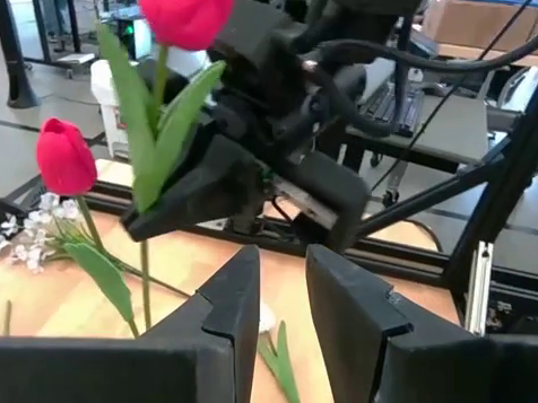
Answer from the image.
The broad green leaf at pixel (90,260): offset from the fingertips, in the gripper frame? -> Left by 11.6 cm, down by 6.5 cm and forward by 12.1 cm.
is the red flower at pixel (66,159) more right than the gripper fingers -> No.
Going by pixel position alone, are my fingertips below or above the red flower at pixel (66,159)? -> Below.
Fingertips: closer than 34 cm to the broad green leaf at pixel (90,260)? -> Yes.
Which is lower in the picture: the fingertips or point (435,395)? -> Point (435,395).
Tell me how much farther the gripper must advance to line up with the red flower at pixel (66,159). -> About 11.5 cm.
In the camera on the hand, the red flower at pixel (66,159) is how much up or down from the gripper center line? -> Up by 0.6 cm.
